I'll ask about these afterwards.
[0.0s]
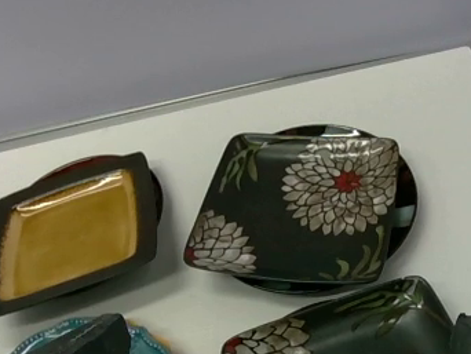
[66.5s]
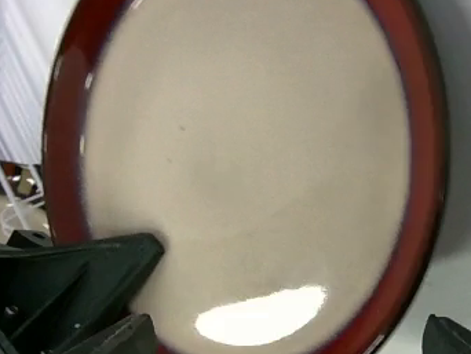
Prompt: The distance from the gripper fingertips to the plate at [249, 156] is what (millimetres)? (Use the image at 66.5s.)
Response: 89 mm.

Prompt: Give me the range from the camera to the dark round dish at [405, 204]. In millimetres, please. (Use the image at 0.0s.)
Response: 525 mm.

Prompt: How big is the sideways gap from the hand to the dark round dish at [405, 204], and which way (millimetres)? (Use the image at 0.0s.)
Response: 114 mm right.

